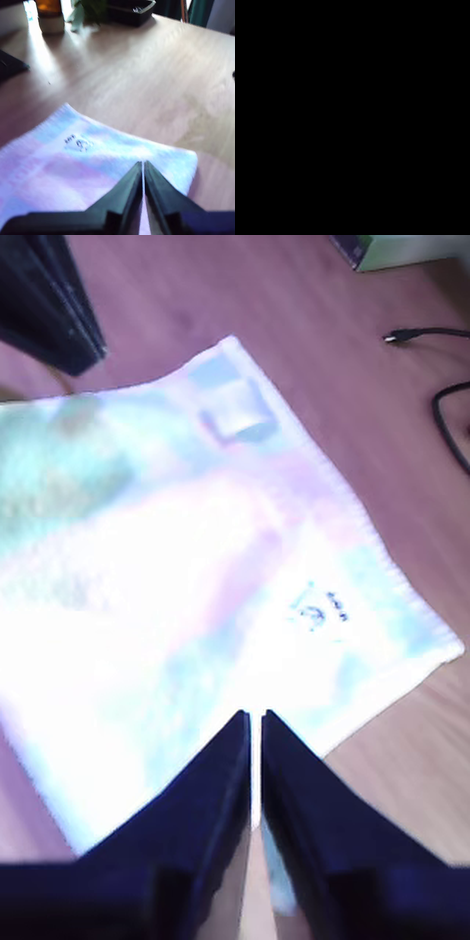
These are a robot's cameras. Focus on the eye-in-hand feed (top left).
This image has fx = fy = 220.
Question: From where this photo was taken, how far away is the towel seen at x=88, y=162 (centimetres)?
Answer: 30.1 cm

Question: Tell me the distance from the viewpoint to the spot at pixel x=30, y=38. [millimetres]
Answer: 568 mm

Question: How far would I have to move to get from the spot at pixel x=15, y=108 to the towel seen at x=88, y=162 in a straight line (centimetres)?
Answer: 16.9 cm

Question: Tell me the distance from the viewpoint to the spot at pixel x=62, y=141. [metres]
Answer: 0.332 m

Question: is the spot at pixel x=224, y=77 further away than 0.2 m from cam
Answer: yes

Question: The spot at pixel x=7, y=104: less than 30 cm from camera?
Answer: no

